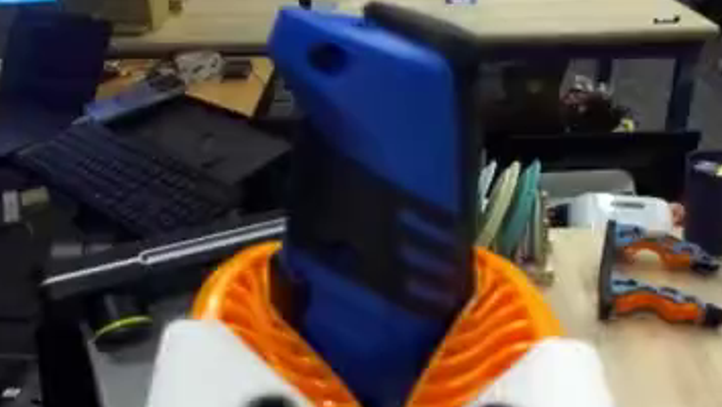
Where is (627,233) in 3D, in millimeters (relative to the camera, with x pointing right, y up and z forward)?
(298, -33, 828)

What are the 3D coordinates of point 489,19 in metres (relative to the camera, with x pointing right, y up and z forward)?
(0.374, 0.538, 2.178)

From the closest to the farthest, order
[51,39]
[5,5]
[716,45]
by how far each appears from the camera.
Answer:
[51,39] → [5,5] → [716,45]

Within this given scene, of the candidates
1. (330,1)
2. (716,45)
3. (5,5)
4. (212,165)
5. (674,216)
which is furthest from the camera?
(716,45)

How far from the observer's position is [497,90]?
2585 mm

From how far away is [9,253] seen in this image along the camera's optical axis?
2614 mm

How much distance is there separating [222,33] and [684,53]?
1.318 meters

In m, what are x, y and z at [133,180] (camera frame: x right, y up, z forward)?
(-0.316, 0.032, 1.040)

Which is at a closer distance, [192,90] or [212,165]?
[212,165]

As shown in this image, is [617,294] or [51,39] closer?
[617,294]

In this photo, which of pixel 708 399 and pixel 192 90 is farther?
pixel 192 90

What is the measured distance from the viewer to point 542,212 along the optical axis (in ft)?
2.720

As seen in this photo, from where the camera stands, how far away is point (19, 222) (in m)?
2.799

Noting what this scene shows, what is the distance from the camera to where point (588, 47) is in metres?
2.065

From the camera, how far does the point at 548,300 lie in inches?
29.90

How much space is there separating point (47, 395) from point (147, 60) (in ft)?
6.125

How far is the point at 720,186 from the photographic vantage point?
0.776 meters

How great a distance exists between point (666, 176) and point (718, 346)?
1354 mm

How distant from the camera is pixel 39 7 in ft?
5.981

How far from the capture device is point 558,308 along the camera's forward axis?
748mm

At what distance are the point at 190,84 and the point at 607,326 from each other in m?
1.287

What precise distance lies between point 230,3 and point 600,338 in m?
2.143

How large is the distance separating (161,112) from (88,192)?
0.883 ft
